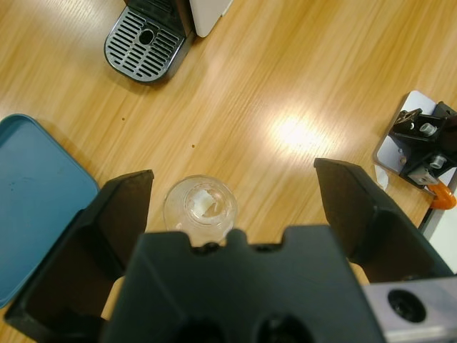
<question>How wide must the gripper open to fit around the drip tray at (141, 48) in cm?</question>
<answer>Approximately 8.2 centimetres.</answer>
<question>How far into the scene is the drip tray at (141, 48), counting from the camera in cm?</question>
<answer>It's roughly 25.6 centimetres from the lens.</answer>
